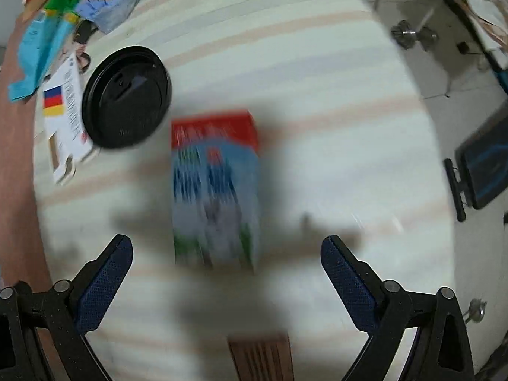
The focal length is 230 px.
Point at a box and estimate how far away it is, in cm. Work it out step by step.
Position in the image: (214, 149)
Edge pixels: (214, 114), (216, 266)
Size in pixels = √((216 - 214)² + (266 - 114)²) = 152 px
Real size ≈ 9.1 cm
Depth = focal length × real size / size in pixels = 230 × 9.1 / 152 = 13.8 cm
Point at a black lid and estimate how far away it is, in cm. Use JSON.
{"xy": [127, 91], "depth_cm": 19.1}
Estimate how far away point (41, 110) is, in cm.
24.2
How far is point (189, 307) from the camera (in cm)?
16.6
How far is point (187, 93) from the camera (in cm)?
18.0
